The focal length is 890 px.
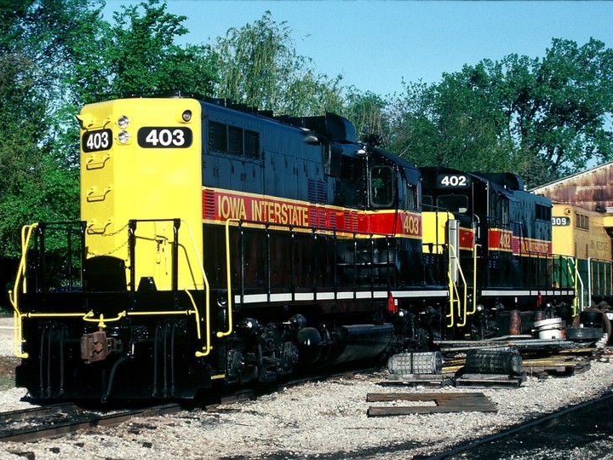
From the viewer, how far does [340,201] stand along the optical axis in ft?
48.0

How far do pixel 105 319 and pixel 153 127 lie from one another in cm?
254

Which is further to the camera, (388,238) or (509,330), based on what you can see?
(509,330)

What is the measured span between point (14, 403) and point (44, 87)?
36.8 metres

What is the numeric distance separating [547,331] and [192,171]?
11039mm

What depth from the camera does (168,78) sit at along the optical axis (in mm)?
27568

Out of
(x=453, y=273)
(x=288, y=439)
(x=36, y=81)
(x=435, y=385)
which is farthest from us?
(x=36, y=81)

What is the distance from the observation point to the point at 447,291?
56.4 ft

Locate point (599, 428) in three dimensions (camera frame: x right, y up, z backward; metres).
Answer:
(3.28, -2.21, -9.93)

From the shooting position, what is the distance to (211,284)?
11170mm

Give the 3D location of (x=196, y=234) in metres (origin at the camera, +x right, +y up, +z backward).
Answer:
(-1.37, -0.06, -11.09)

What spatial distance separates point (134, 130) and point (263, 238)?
2.22 metres

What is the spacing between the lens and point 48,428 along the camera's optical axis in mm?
9044

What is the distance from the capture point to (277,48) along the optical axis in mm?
36131

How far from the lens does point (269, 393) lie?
1250 cm

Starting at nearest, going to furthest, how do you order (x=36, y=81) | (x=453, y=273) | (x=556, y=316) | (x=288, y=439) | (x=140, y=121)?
(x=288, y=439)
(x=140, y=121)
(x=453, y=273)
(x=556, y=316)
(x=36, y=81)

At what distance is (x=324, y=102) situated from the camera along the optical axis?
3734 centimetres

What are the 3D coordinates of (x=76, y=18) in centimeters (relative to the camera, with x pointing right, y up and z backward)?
(-1232, 1132, -4768)

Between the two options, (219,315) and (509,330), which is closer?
(219,315)

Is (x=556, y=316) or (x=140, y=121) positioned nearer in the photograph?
(x=140, y=121)

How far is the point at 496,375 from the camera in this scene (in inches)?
542

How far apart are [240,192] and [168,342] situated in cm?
253

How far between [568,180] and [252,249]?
4121 cm
